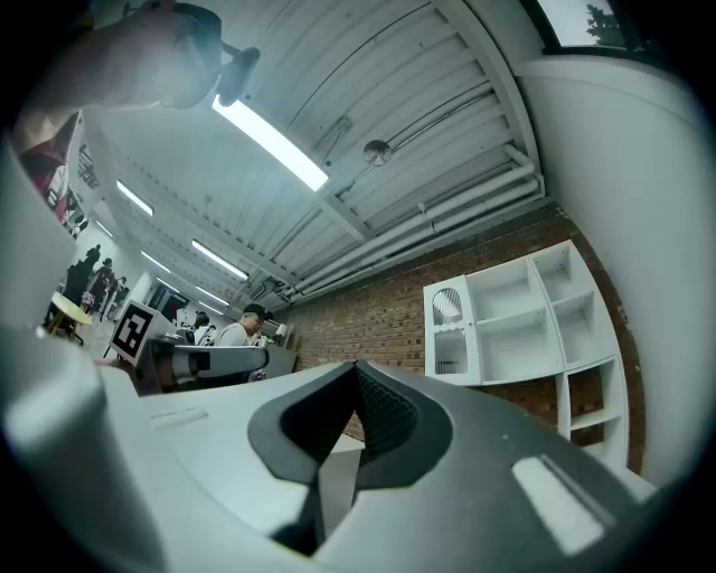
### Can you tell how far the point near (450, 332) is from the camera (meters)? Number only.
0.96

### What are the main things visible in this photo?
A gripper with black fingers, a white shelf unit, a brick wall, a white ceiling with pipes and lights, and some people in the background.

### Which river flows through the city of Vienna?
The Danube flows through Vienna.

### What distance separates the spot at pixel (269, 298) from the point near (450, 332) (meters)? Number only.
3.81

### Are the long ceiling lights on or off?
Switched on

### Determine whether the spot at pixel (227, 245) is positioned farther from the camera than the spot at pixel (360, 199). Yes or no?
Yes.

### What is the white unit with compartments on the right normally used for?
Storing or displaying things

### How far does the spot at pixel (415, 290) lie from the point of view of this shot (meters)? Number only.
1.61

